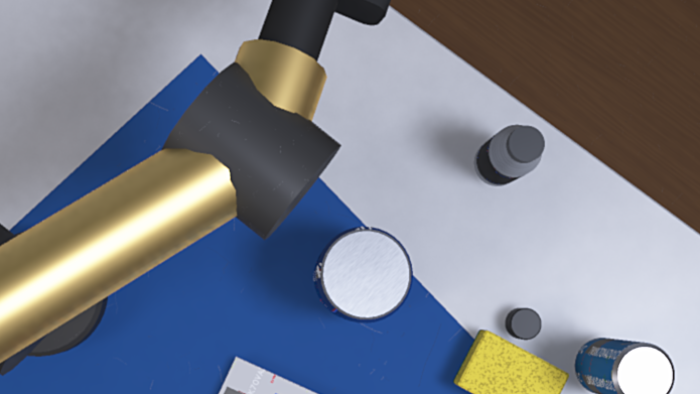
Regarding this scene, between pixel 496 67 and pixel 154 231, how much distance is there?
1.370m

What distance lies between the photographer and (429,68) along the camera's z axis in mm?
1094

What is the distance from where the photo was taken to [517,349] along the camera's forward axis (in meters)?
1.038

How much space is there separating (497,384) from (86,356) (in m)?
0.373

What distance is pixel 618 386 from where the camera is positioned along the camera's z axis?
943 mm

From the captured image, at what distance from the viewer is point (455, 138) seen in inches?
42.89

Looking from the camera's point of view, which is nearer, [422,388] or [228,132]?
[228,132]

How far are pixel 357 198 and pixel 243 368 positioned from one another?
0.617 feet

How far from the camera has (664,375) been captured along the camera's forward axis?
0.945 m

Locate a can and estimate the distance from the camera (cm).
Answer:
(625, 371), 94.4 cm

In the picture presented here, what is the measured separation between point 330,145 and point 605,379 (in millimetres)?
345

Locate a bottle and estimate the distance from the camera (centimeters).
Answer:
(509,154), 96.3 centimeters

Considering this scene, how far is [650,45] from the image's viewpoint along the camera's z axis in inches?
81.48

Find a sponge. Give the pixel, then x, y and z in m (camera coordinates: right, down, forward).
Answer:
[511, 378], at (0.145, 0.163, 1.035)

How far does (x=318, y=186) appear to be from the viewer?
1078 millimetres

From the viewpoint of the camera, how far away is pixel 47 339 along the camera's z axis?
101.8cm

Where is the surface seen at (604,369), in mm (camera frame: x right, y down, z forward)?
(215, 145, 970)

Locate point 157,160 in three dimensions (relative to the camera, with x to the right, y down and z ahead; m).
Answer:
(-0.128, -0.024, 0.777)

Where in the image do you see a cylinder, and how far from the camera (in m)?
(523, 323), 1.050 m
